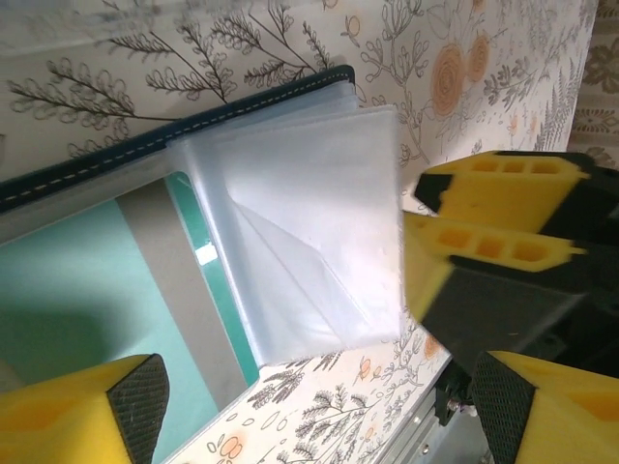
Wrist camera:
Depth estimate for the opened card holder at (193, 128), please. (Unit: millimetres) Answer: 109 mm
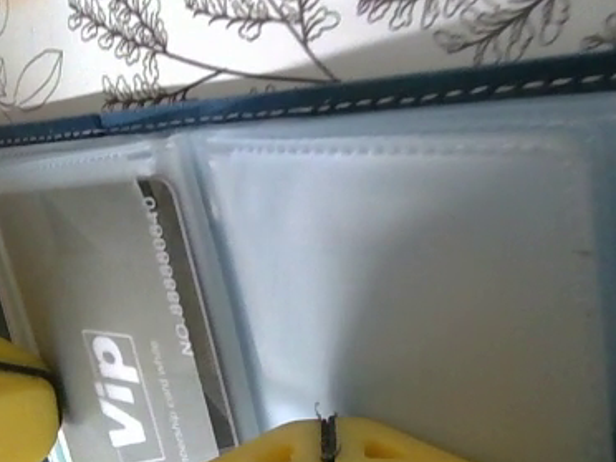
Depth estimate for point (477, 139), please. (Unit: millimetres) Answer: 67 mm
